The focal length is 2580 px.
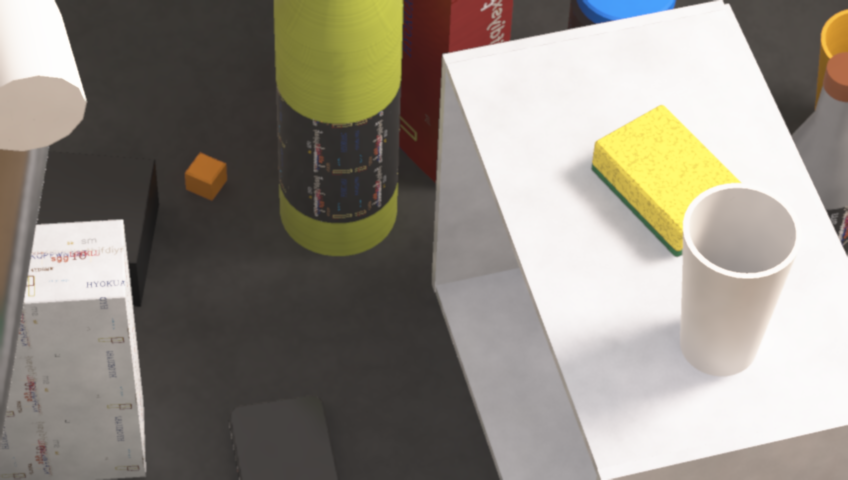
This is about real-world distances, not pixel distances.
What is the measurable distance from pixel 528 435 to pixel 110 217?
0.340m

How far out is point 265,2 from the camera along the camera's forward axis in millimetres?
2064

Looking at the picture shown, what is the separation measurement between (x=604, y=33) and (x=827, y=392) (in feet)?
1.012

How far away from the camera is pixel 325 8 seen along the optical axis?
171.7 cm

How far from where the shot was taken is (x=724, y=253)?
5.028ft

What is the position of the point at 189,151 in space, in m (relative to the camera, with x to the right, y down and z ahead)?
(-0.179, -0.068, 1.971)

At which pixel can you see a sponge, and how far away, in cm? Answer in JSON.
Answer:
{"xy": [658, 171], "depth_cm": 160.6}

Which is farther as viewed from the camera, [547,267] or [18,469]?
[18,469]

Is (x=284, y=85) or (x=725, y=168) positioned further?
(x=284, y=85)

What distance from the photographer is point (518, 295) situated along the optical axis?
1888 mm

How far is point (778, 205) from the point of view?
1.487 meters

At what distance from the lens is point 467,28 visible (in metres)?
1.823

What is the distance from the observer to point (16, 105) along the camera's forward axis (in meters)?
1.208

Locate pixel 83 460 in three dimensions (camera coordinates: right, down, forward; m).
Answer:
(-0.234, 0.152, 1.771)

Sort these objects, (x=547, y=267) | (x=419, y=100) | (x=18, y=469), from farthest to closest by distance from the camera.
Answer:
(x=419, y=100), (x=18, y=469), (x=547, y=267)

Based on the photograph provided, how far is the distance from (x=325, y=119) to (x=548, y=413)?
0.860 feet

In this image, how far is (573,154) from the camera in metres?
1.649

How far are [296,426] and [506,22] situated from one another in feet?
1.071
